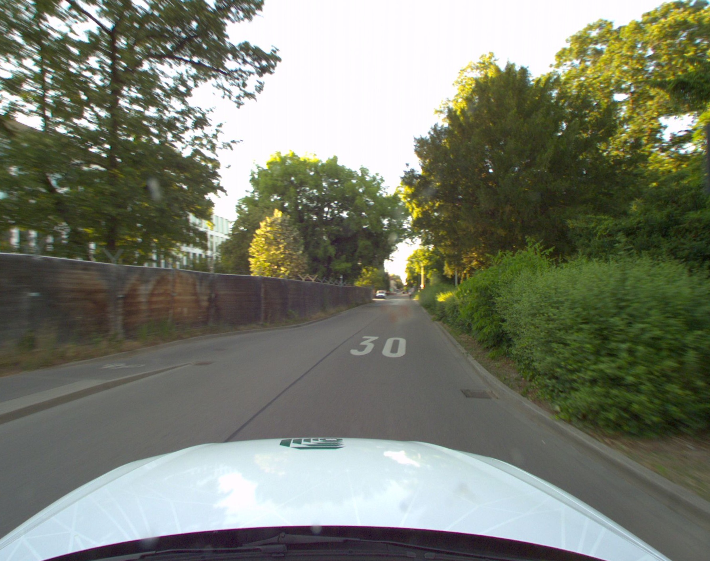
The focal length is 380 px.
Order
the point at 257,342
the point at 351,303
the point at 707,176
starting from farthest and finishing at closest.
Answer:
the point at 351,303 > the point at 257,342 > the point at 707,176

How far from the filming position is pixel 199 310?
1359cm

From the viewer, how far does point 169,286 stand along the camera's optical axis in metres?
11.8

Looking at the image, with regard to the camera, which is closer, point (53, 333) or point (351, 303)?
point (53, 333)

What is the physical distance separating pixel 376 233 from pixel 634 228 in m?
32.9

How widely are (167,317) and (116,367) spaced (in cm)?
437

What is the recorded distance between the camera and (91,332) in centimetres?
887

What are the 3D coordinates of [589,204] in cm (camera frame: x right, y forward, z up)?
(794, 1457, 256)

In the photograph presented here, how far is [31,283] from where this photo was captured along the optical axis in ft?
24.2

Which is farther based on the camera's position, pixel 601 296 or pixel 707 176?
pixel 601 296

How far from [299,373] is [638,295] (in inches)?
200

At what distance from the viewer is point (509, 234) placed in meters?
15.9

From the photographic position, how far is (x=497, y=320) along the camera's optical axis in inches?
362

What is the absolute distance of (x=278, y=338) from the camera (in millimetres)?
12806

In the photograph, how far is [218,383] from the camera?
6433 millimetres

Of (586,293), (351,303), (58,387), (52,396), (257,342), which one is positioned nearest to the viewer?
(586,293)

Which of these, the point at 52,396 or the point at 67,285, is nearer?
the point at 52,396

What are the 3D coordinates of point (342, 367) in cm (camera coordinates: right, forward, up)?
(-30, 777, -175)

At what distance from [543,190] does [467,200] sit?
2.81 meters

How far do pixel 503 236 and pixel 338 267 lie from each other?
23.2m

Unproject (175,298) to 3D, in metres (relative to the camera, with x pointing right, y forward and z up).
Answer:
(-6.07, 12.18, -0.59)

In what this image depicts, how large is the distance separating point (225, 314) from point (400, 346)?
7.57m

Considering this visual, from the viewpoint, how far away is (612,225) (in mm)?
10316
